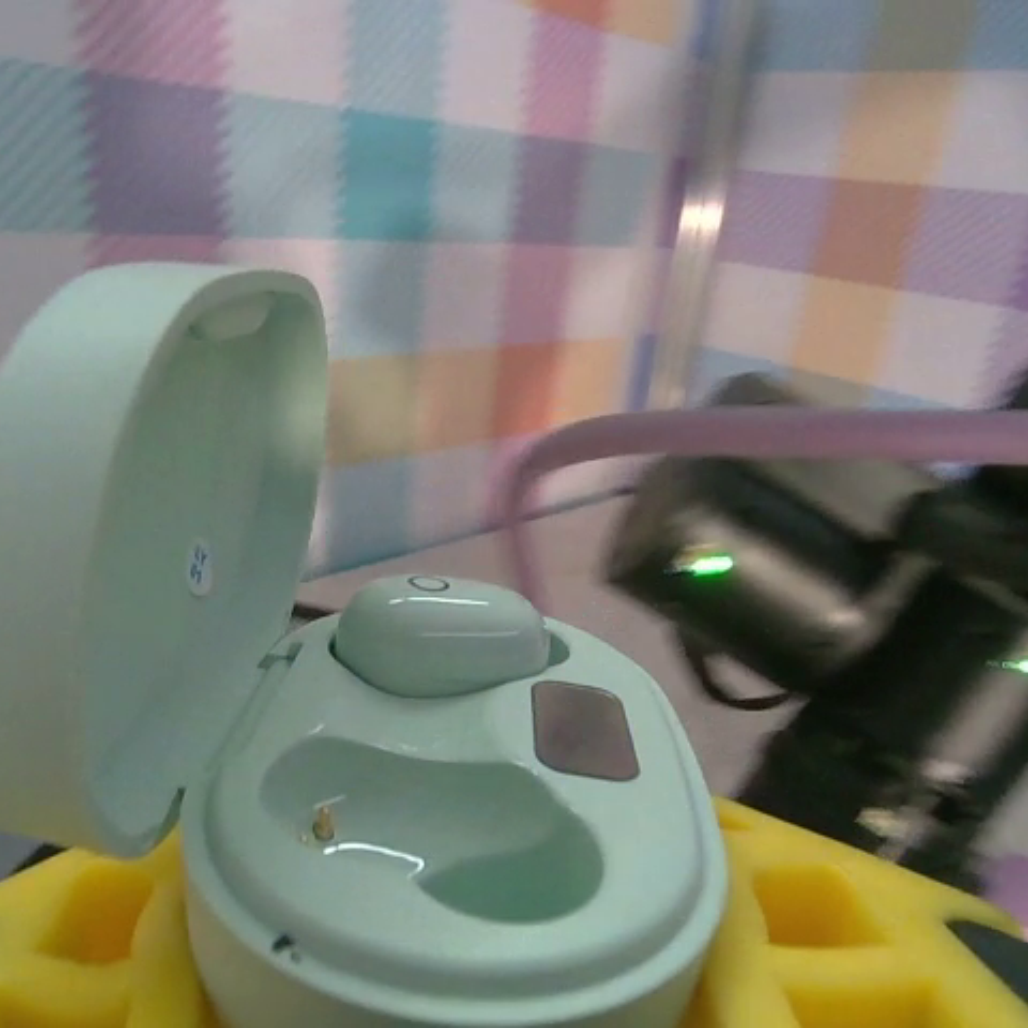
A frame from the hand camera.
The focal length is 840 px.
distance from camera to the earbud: 7.7 centimeters
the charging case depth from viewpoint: 6.1 centimeters
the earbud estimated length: 2.0 centimeters
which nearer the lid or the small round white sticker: The lid
